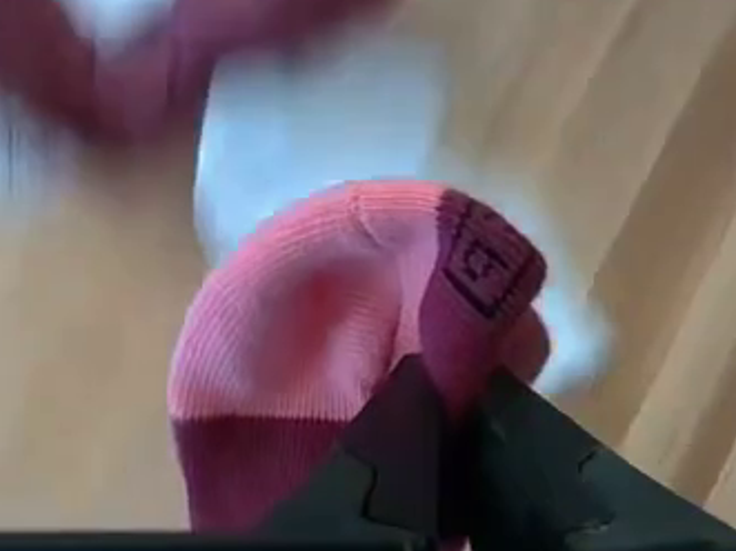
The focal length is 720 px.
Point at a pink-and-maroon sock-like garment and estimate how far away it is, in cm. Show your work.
Pixel: (388, 272)
Edges: (174, 418), (519, 235)
Size in the image = sqrt((519 - 174)**2 + (418 - 235)**2) = 391 px
Physical size ~ 5.8 cm
Distance from the camera = focal length * physical size / size in the image = 720 * 5.8 / 391 = 10.7 cm
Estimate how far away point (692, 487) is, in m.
0.30
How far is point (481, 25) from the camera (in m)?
0.31
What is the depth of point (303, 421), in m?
0.11
